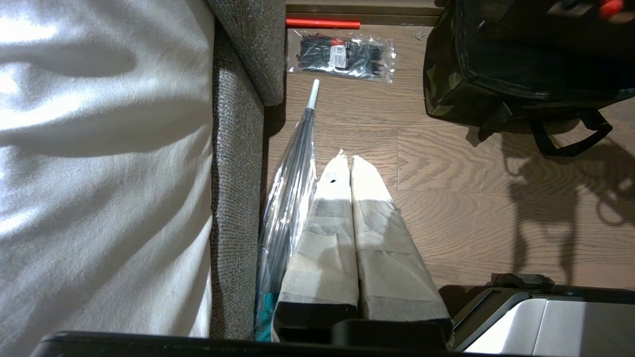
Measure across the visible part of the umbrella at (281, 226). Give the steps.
Physical span ~ 42.1 cm
Edge pixels: (254, 326), (314, 110)
Apparent span = sqrt((314 - 254)**2 + (326 - 110)**2) = 224 px
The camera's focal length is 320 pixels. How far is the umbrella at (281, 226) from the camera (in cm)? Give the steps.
Depth = focal length * physical span / apparent span = 320 * 42.1 / 224 = 60.1 cm
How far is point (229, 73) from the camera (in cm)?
36.0
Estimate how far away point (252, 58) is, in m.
0.384
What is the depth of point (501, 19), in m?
0.503
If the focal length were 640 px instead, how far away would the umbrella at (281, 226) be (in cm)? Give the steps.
Depth = focal length * physical span / apparent span = 640 * 42.1 / 224 = 120.3 cm
